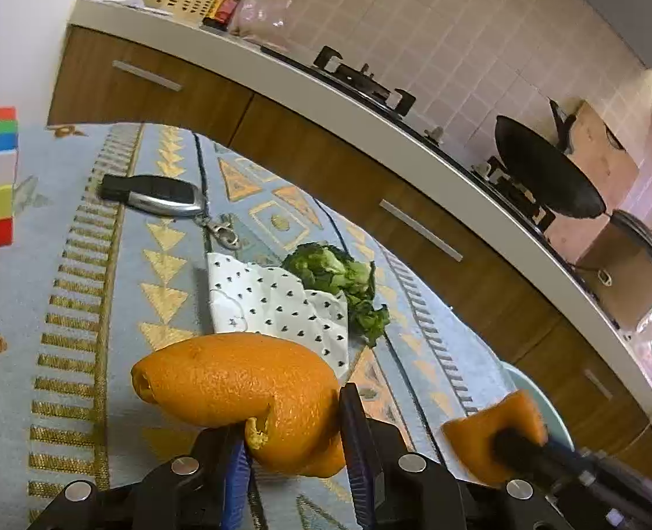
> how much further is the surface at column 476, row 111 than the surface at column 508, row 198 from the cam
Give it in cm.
About 18.9 cm.
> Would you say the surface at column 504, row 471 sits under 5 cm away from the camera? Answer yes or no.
No.
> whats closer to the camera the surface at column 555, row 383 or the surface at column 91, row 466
The surface at column 91, row 466.
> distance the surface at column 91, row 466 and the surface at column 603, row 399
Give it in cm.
About 85.2 cm.
